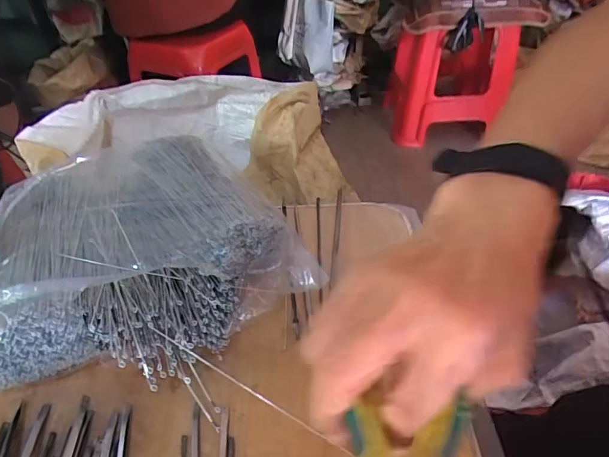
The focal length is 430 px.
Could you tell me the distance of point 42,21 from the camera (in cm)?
168.5

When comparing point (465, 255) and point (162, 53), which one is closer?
point (465, 255)

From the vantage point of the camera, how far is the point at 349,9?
183.8 centimetres

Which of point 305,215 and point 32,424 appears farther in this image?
point 305,215

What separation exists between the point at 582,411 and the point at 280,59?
1659mm

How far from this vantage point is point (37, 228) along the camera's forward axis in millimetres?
315

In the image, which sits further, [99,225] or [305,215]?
[305,215]

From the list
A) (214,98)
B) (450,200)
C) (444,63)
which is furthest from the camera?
(444,63)

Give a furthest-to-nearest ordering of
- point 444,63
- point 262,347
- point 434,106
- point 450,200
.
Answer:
1. point 444,63
2. point 434,106
3. point 262,347
4. point 450,200

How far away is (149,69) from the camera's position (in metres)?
1.401

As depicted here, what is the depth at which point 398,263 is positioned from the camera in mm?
210

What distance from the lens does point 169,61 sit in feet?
4.308

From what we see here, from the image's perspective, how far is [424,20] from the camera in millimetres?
1437

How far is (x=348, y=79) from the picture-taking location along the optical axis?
1.989 m

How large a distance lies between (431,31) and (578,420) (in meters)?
1.385

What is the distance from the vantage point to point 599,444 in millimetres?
354

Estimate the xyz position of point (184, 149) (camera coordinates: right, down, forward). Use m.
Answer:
(-0.113, -0.075, 0.403)

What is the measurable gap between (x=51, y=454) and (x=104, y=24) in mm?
1761

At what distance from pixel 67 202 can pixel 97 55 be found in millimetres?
1400

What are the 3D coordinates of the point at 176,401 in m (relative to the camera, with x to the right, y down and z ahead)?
(-0.084, 0.113, 0.278)

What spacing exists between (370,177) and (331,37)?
71.8 centimetres

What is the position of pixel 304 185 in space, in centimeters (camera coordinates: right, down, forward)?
(-0.1, -4.5, 45.2)

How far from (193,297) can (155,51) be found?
121.6cm
